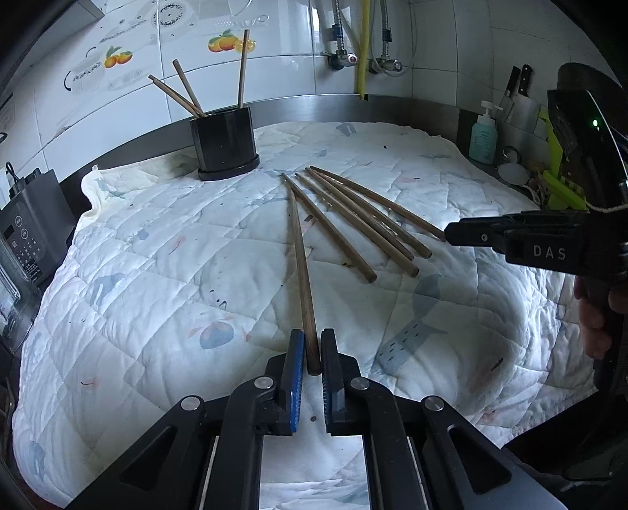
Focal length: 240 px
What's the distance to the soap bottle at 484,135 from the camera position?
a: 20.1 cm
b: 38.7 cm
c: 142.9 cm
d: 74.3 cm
b
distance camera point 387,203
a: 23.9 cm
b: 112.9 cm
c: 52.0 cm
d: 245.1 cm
a
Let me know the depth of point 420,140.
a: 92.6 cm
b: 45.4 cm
b
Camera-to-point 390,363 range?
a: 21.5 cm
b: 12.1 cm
b
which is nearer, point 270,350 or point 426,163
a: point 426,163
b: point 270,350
b
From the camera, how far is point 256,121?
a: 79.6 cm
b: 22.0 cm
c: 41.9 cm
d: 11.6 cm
c
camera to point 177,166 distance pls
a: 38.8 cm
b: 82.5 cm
a
